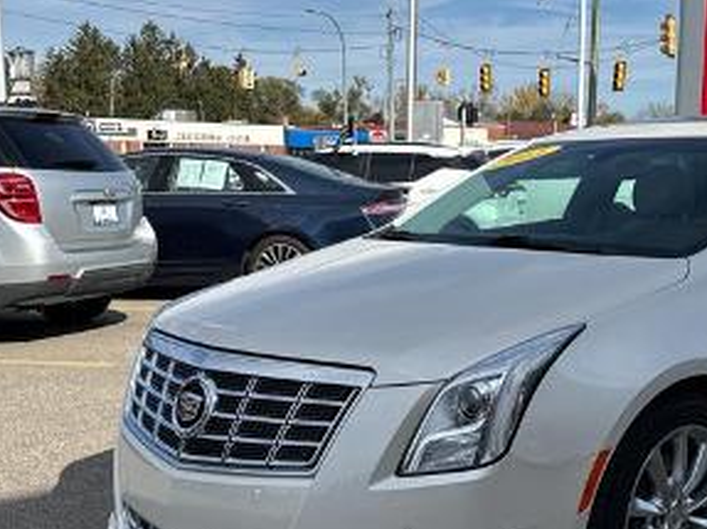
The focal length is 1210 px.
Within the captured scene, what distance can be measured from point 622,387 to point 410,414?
1.92 feet

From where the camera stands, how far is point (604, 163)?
460 centimetres

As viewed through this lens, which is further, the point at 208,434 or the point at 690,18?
the point at 690,18

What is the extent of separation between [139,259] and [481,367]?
6454 millimetres

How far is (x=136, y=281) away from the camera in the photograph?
9278 mm

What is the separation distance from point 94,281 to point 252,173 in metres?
2.90

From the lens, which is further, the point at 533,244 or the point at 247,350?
the point at 533,244

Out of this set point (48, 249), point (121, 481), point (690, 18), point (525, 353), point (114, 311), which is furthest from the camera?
point (690, 18)

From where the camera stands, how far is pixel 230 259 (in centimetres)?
1122

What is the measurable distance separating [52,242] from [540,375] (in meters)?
6.09

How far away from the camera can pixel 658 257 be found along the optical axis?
3696mm

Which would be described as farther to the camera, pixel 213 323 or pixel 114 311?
pixel 114 311

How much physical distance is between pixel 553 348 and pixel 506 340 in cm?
12

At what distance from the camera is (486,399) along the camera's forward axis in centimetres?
301

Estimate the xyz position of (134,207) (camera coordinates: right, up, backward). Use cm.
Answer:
(-161, 41, -927)

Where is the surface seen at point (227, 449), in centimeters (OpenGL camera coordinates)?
(-33, -49, -322)

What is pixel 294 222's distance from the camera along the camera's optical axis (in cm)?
1112

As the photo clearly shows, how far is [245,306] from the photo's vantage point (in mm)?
3668

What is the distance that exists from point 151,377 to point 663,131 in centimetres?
230

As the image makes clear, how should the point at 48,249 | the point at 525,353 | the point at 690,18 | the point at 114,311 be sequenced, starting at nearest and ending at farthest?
the point at 525,353
the point at 48,249
the point at 114,311
the point at 690,18

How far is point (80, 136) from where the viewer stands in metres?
9.25

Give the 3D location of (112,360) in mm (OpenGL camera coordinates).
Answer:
(-1597, -650, -8286)

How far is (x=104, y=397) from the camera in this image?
6987 mm
